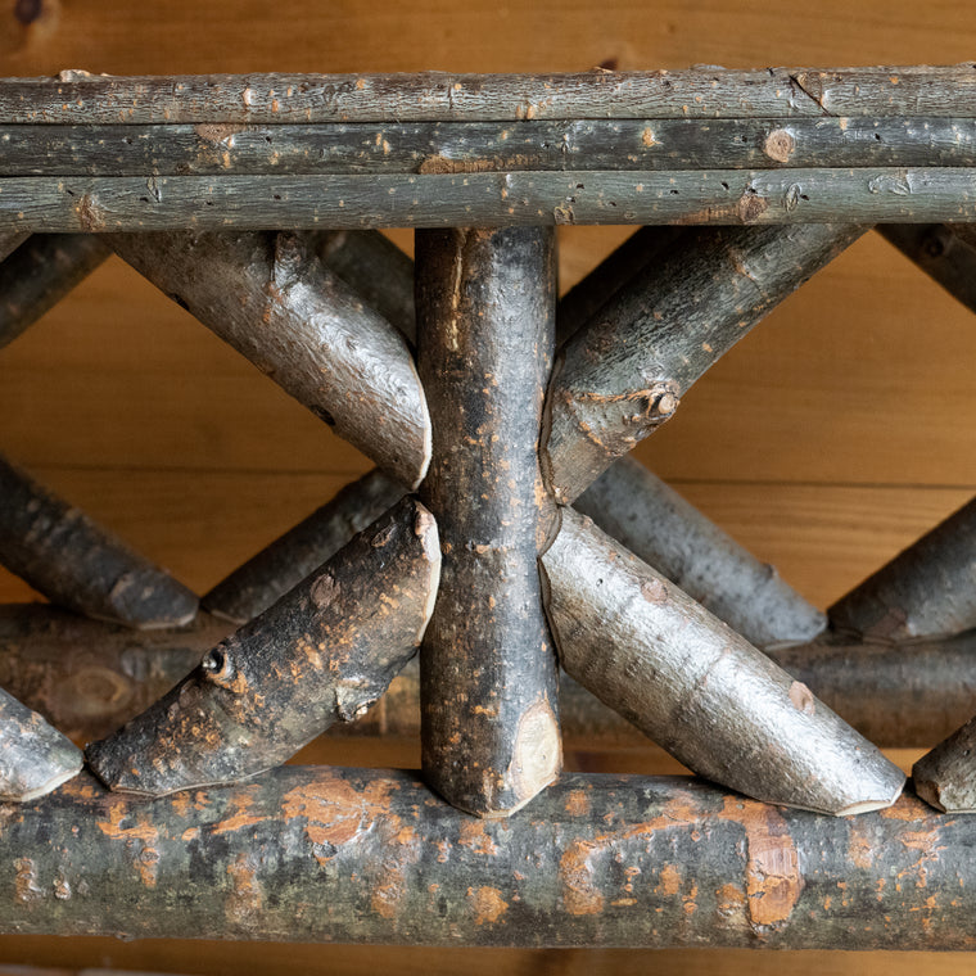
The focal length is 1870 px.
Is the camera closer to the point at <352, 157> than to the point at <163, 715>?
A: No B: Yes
B: Yes
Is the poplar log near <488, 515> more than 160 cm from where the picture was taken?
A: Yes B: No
B: No
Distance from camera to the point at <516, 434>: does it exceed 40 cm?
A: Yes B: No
A: Yes
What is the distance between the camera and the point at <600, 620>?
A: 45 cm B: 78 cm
B: 78 cm
